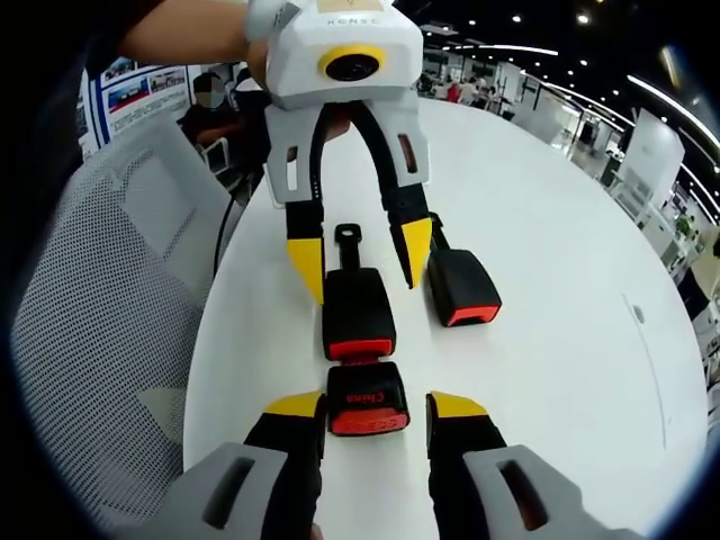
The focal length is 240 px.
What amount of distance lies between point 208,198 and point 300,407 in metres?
0.290

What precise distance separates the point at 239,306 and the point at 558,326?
13.22 inches

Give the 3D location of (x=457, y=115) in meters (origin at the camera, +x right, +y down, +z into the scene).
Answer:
(0.401, -0.727, 0.831)

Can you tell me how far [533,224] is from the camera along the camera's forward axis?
0.314m

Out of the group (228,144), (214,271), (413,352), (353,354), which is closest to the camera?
(353,354)

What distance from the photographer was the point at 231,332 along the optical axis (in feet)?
0.612

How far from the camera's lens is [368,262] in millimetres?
243

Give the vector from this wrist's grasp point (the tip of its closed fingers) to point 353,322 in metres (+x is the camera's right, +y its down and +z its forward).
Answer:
(-0.013, -0.031, 0.037)

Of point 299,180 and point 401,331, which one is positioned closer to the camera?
point 299,180

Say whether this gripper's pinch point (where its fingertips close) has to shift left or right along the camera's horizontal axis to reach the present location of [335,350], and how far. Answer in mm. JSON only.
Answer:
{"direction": "left", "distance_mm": 25}

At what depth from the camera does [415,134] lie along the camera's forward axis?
134mm

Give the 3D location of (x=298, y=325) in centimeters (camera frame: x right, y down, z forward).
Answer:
(-5.9, 4.1, 19.6)

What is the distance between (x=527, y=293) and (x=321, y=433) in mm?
251

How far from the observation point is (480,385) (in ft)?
0.544

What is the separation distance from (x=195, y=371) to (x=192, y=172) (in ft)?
0.762

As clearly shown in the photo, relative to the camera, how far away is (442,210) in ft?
1.018

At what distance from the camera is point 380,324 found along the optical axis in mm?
163

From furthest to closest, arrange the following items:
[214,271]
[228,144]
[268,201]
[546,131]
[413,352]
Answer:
1. [228,144]
2. [546,131]
3. [268,201]
4. [214,271]
5. [413,352]

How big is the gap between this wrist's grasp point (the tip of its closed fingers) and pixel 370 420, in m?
0.023

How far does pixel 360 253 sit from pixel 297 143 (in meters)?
0.144

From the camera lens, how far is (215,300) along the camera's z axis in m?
0.205

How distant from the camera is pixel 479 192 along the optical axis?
355 mm

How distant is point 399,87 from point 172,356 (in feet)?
0.939

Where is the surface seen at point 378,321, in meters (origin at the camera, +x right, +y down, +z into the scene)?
(0.008, 0.030, 0.165)

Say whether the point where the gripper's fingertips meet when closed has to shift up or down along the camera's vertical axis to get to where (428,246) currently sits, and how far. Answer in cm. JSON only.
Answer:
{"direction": "up", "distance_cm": 8.3}

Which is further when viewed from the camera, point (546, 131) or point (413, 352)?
point (546, 131)
